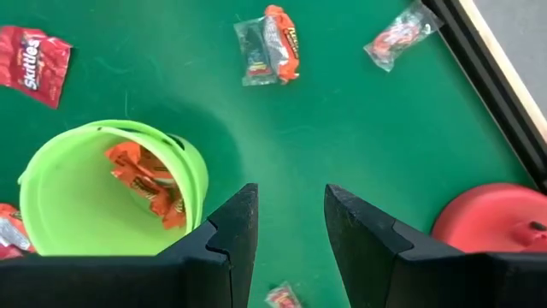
the red packet @ (35, 54) target offset from fingertips	left: 0.280 m, then up: 0.050 m, then forward: 0.236 m
